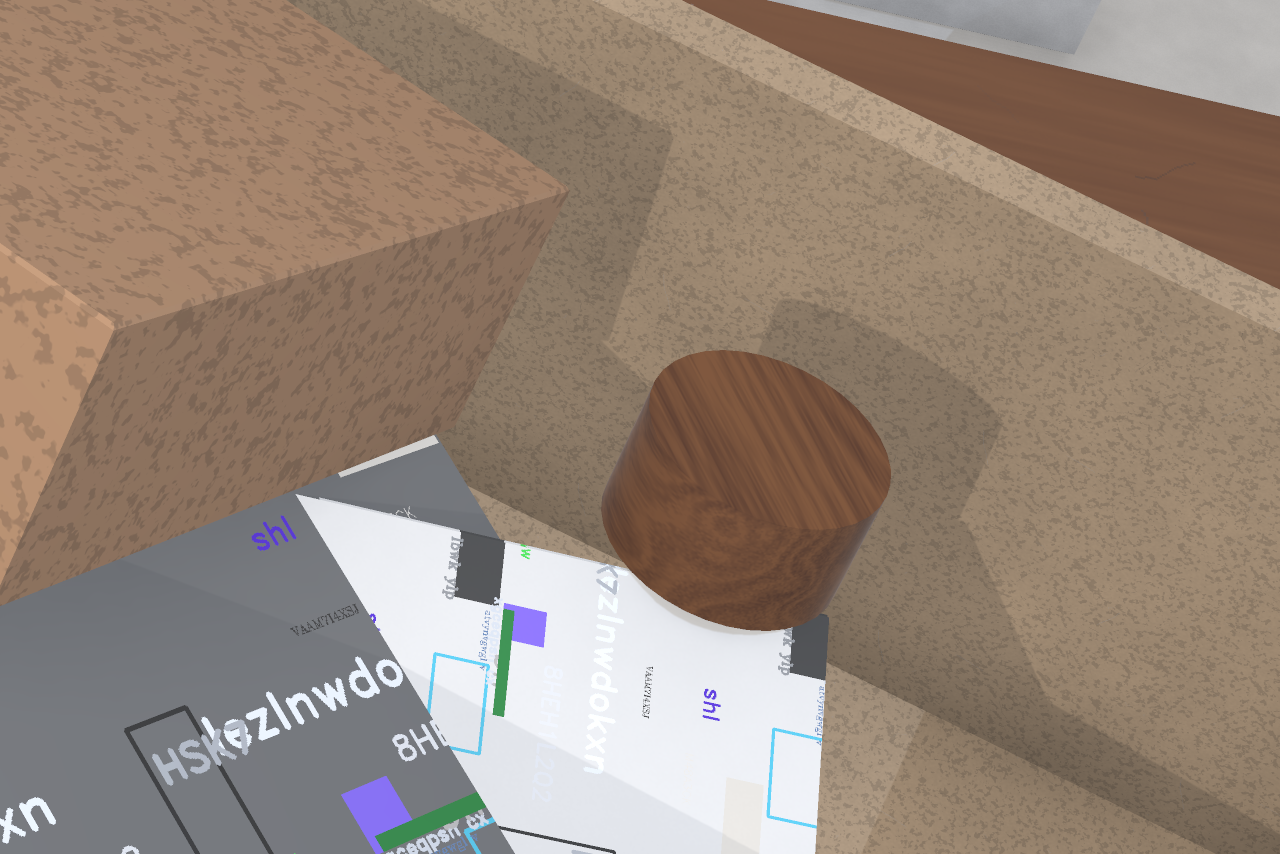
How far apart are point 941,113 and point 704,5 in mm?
71

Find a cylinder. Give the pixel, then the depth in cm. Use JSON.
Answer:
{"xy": [745, 490], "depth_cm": 83.9}

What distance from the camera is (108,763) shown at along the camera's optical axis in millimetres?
779

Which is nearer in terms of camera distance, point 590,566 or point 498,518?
point 590,566

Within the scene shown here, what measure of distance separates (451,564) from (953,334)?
0.135 m

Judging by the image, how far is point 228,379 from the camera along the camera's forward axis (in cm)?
75.1

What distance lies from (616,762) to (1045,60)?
55.10 inches

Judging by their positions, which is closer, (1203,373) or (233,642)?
(233,642)

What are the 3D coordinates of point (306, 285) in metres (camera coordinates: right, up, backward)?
(-0.061, 0.026, -0.757)

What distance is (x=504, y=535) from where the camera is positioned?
1.001 m

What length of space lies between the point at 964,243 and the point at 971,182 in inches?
0.69

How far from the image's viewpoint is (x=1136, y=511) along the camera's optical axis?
0.926 m

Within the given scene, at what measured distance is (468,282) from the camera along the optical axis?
0.826 meters

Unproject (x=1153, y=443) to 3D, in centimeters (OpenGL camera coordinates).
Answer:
(11.2, -0.4, -90.9)

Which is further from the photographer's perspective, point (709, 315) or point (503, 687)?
point (709, 315)

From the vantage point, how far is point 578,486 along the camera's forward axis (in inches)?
39.04

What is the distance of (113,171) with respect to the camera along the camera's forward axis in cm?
75.2

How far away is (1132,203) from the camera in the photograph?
1127 millimetres
